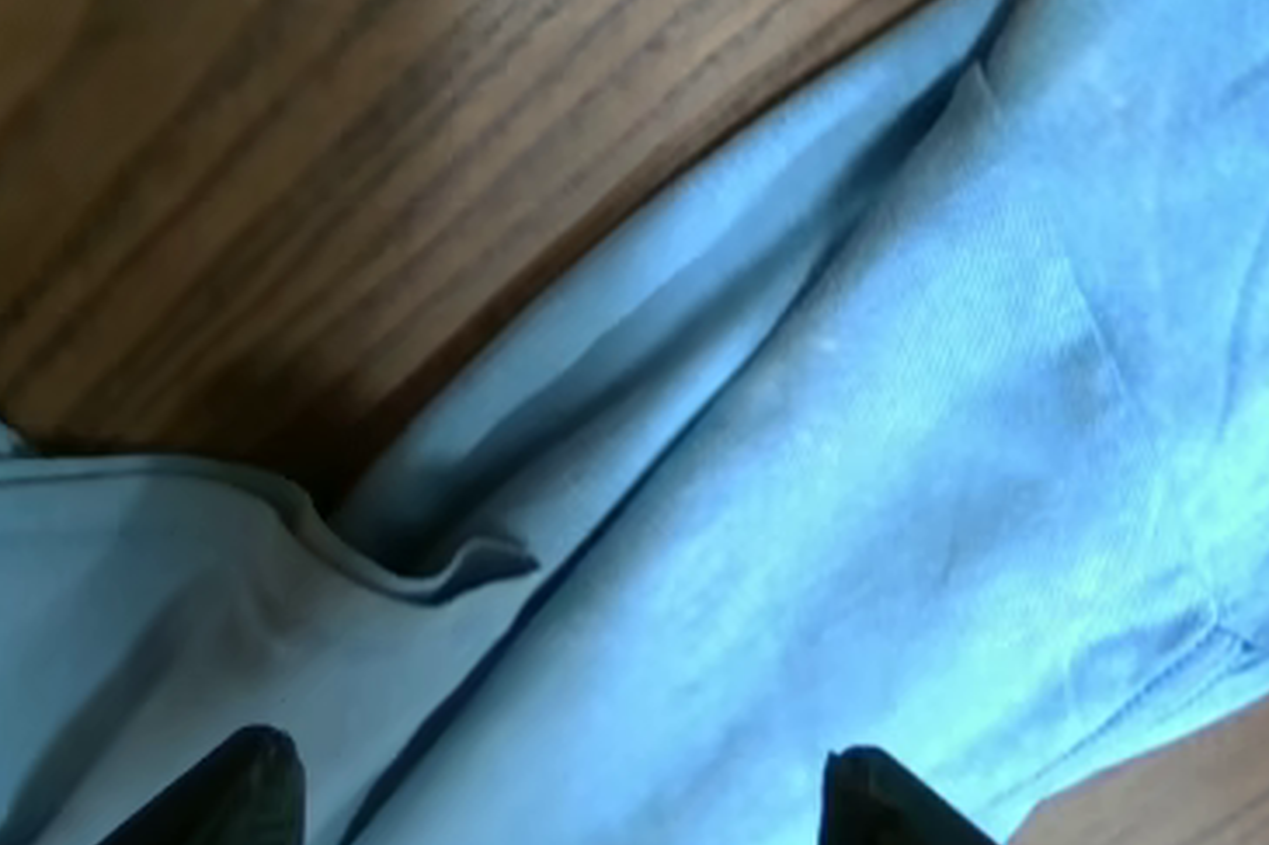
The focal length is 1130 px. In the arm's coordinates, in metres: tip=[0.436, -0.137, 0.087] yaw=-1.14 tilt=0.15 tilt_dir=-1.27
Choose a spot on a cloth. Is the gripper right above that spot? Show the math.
Cloth: pixel (1124, 352)
Going straight down, the gripper lands at: (478, 338)
Gap right in the picture ≈ 0.094 m
Gap up in the picture ≈ 0.003 m
Picture right, in the arm's axes = (cos(yaw), sin(yaw)) = (cos(-1.14), sin(-1.14)) = (0.418, -0.909)
Picture up, in the arm's axes = (-sin(yaw), cos(yaw)) = (0.909, 0.418)
Move = gap right · picture right + gap up · picture up = 0.094 · (0.418, -0.909) + 0.003 · (0.909, 0.418) = (0.042, -0.084) m
New position = tip + move = (0.436, -0.137) + (0.042, -0.084) = (0.478, -0.221) m
Length of the move = √(0.042² + (-0.084)²) = 0.094 m
Lined up (within 0.02 m)? 0.094 ≥ 0.02, so no
